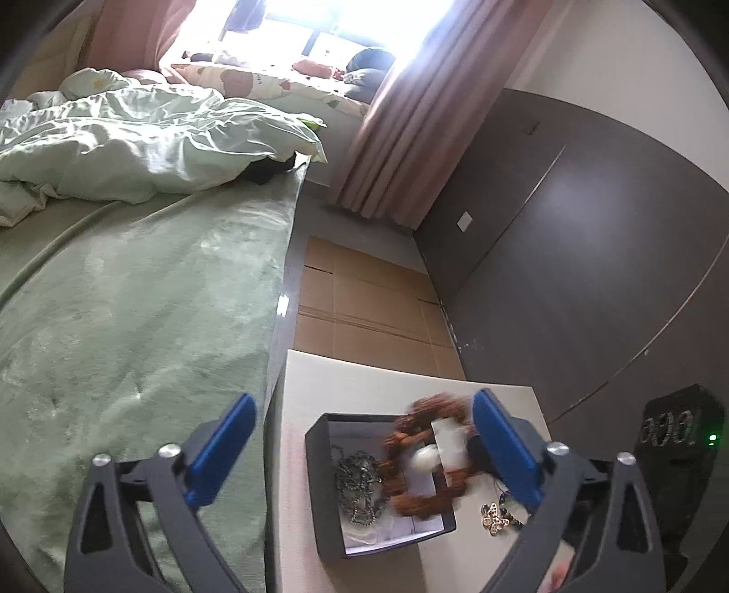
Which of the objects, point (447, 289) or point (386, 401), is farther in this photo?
point (447, 289)

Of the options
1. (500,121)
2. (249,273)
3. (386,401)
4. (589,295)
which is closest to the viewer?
(386,401)

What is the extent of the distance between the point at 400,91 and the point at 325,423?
1.49 m

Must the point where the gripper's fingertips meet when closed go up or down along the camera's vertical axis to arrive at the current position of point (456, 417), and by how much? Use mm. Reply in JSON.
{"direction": "down", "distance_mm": 32}

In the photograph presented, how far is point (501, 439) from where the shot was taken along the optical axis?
0.08m

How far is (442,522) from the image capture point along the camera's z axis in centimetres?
18.6

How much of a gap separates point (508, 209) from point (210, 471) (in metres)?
1.29

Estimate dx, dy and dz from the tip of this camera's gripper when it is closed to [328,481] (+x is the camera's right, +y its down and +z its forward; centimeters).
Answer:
(-2.6, 8.8, 4.6)

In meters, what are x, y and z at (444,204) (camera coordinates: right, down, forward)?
(0.475, -0.646, 1.537)

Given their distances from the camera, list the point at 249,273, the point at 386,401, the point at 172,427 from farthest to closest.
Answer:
the point at 249,273 > the point at 386,401 > the point at 172,427

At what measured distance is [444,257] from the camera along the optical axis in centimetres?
144.1

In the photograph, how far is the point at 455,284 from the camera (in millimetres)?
1307

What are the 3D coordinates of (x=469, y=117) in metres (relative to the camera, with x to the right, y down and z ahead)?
(0.577, -1.072, 1.190)

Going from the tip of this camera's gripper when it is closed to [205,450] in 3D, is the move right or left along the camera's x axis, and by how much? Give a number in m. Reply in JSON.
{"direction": "left", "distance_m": 0.048}

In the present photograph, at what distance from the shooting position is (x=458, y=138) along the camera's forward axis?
4.262ft

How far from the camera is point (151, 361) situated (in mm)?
217

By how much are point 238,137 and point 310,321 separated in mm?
643

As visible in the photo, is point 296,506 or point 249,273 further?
point 249,273

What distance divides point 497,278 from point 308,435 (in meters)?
1.05

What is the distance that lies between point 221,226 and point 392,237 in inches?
54.58

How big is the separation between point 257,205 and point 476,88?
1.41m

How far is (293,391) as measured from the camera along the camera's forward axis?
27.3 centimetres

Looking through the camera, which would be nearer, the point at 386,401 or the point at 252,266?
the point at 386,401

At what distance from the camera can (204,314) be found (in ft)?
0.93

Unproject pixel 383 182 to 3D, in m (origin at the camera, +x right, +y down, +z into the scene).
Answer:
(0.108, -0.721, 1.433)

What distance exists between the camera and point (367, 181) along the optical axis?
4.711 ft

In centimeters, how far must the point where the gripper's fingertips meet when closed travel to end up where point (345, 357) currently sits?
79.8
